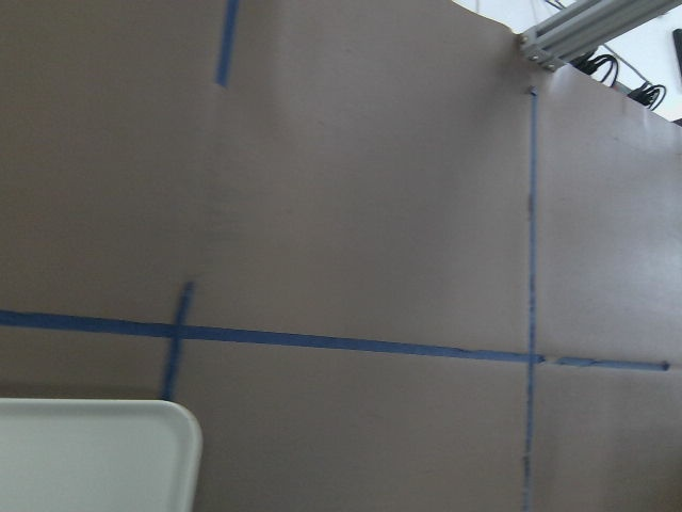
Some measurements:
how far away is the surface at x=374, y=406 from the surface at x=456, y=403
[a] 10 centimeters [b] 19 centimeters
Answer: [a]
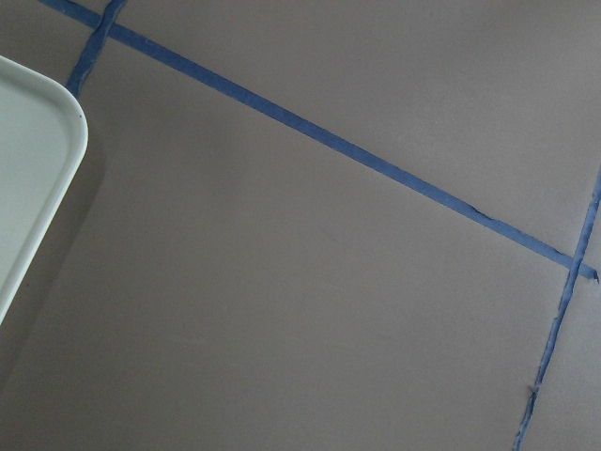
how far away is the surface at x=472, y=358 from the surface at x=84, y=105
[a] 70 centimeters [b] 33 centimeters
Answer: [b]
